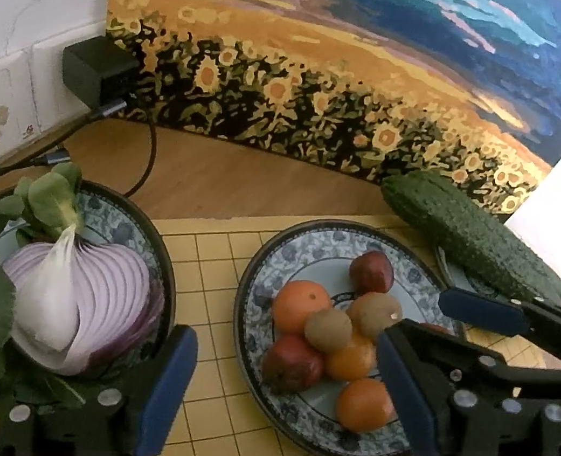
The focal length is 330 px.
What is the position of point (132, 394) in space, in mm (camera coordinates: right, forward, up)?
(-37, 69, -41)

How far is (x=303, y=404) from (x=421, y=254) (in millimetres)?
183

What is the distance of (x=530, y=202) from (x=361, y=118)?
0.26 meters

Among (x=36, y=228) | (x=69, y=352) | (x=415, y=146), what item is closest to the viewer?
(x=69, y=352)

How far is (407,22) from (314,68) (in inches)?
3.43

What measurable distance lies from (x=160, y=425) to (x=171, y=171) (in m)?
0.23

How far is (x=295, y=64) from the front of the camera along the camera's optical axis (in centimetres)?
24.8

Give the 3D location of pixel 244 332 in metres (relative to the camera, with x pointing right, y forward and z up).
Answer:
(-0.020, 0.174, -0.057)

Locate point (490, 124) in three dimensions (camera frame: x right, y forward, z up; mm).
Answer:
(206, 267, 105)

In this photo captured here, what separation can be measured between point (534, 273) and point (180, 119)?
0.37 m

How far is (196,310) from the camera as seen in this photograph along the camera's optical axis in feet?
0.63

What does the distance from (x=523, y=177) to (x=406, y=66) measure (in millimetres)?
203

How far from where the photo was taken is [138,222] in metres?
0.20

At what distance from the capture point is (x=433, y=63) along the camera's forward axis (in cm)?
23.3

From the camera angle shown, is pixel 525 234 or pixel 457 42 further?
pixel 525 234

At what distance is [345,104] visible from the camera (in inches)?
10.72

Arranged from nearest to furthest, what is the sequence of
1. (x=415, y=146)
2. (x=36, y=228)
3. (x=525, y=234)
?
(x=36, y=228), (x=415, y=146), (x=525, y=234)

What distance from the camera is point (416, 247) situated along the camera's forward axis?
0.945 feet

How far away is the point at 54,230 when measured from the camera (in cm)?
16.3

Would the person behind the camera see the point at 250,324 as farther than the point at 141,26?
No

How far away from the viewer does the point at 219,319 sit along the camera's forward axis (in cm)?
19.2

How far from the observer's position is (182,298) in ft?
0.63

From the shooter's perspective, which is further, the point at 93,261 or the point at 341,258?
the point at 341,258
